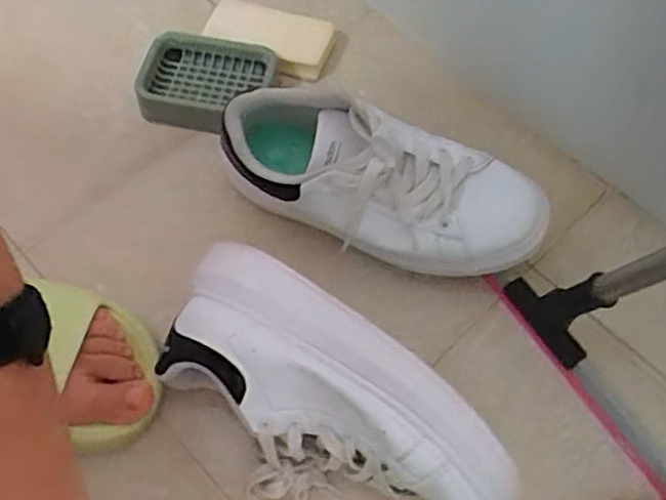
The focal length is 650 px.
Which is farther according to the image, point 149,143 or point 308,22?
point 308,22

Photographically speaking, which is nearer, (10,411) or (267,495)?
(10,411)

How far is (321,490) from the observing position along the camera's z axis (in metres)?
0.46

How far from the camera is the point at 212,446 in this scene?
46.8cm

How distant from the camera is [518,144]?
2.150 ft

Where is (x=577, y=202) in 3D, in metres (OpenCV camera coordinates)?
(0.230, -0.045, 0.612)

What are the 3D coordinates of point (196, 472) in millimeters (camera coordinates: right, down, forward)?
(-97, 158, 462)

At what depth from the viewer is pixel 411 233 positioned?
490 millimetres

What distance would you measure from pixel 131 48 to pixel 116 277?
22.8 cm

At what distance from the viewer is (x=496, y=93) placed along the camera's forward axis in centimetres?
61.0

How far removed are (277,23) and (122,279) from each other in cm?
30.5

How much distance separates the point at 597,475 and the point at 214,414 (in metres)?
0.28

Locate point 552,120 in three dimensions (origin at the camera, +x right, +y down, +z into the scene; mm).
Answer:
(207, -122, 613)

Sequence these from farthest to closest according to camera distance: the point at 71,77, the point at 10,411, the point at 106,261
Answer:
the point at 71,77 → the point at 106,261 → the point at 10,411

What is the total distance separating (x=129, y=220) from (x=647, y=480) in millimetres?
456

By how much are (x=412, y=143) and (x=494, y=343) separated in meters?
0.17

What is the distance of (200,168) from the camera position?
1.889ft

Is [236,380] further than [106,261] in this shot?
No

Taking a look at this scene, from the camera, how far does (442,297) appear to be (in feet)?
1.74

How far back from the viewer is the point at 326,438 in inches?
16.55

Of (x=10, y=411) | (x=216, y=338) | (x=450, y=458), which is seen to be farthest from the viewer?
(x=216, y=338)

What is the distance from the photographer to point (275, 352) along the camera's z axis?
0.42 metres

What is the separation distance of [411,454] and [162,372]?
17.7 centimetres
